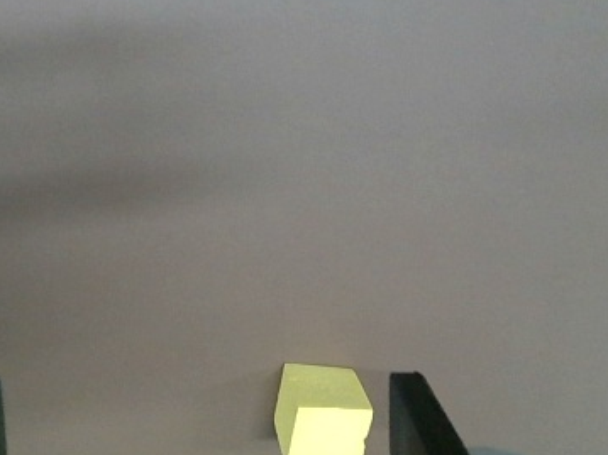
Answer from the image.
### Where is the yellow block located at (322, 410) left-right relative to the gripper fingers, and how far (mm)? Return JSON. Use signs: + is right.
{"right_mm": 77}

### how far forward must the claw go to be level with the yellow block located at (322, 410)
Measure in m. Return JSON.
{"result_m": 0.32}

